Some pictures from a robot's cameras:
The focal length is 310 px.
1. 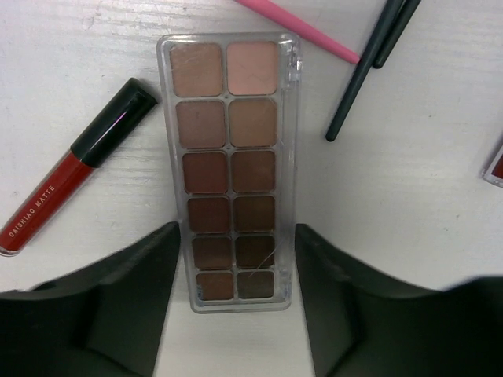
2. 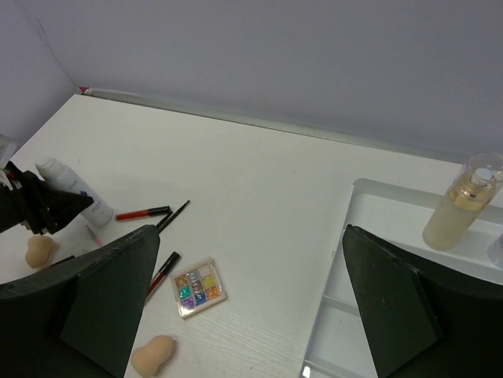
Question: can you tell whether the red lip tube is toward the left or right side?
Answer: left

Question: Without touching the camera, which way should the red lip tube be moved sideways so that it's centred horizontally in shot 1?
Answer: right

